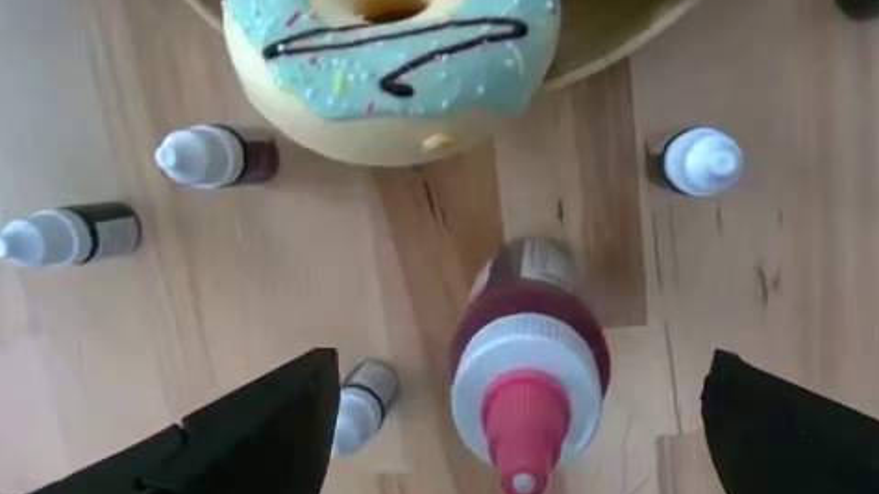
tool tip to the red-capped food coloring bottle (millimeters) = 10
